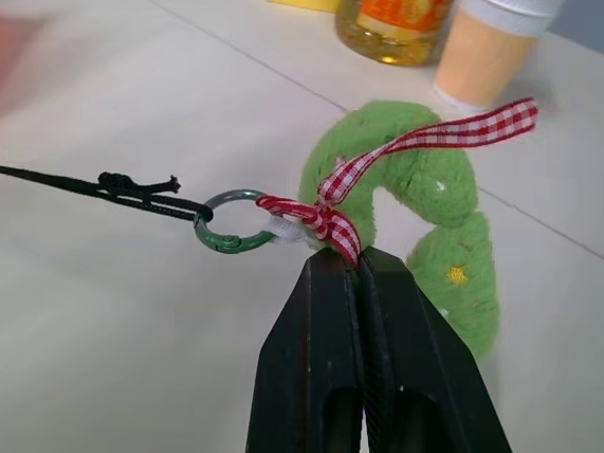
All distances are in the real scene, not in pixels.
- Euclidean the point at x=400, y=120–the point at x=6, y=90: 26 cm
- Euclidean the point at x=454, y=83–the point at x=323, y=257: 31 cm
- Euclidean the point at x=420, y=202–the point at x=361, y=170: 3 cm
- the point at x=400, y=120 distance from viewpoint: 11 cm
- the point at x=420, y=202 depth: 12 cm
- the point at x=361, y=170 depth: 10 cm
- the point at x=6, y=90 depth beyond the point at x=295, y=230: 15 cm
